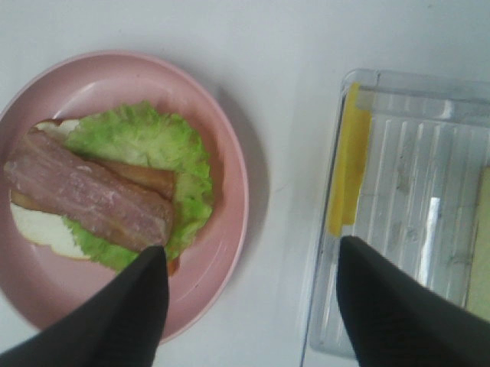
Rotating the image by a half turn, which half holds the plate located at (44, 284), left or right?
right
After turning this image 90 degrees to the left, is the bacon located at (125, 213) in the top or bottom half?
bottom
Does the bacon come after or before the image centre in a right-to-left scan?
after
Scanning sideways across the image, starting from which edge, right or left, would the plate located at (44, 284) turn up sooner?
left
